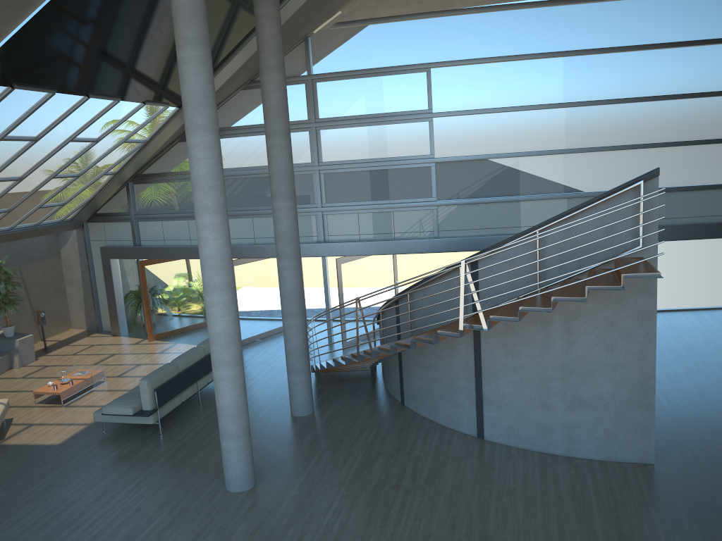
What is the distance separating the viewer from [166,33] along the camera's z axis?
367 inches

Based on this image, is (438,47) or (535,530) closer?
(535,530)

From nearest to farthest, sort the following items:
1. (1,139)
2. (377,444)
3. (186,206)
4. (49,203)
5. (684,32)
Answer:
(377,444) → (1,139) → (684,32) → (49,203) → (186,206)

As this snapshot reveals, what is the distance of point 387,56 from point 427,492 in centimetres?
864

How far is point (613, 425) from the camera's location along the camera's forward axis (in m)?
7.80

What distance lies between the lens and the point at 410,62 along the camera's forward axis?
12520mm

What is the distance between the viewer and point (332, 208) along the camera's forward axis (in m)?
13.3

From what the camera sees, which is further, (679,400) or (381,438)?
(679,400)

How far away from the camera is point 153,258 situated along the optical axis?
1478cm

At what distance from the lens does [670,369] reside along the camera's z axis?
10.9m

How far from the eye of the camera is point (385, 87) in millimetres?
12686

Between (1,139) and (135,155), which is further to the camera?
(135,155)

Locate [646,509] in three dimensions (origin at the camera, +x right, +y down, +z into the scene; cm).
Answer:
(311, 261, 681)

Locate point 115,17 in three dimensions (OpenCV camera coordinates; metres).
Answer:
(-3.21, -3.31, 8.17)

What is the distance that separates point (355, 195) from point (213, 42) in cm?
423

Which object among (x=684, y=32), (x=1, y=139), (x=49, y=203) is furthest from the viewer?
(x=49, y=203)

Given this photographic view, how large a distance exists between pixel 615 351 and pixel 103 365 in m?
9.35

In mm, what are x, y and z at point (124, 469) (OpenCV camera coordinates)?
(-3243, 2730, 8571)

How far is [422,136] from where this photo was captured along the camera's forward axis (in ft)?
41.8

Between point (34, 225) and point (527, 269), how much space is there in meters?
11.3

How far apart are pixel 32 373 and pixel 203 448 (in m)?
6.19

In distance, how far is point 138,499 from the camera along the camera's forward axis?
774cm

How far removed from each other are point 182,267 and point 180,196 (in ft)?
6.44
